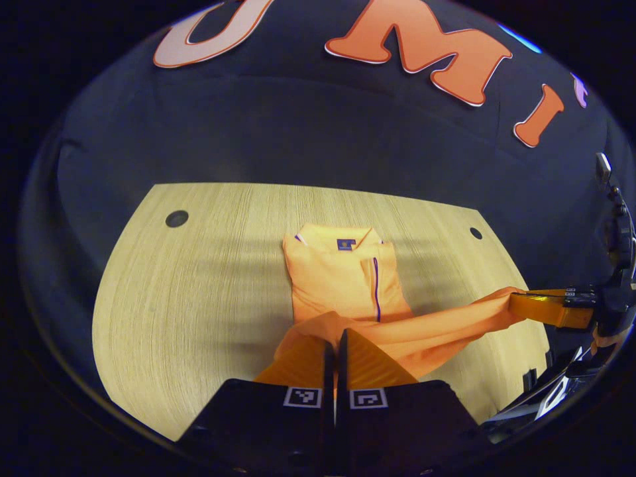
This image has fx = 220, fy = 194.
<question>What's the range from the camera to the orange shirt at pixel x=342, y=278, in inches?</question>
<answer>The camera is 14.7 inches from the orange shirt at pixel x=342, y=278.</answer>
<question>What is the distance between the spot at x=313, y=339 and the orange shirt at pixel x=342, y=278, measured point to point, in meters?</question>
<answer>~0.251 meters</answer>
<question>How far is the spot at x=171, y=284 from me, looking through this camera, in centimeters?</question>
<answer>It's 30.6 centimeters away.</answer>
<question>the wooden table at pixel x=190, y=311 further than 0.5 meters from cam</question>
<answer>no</answer>
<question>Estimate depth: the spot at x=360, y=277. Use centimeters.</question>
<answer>Around 37.0 centimeters.</answer>
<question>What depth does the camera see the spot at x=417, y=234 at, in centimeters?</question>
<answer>Roughly 48.7 centimeters from the viewpoint.</answer>
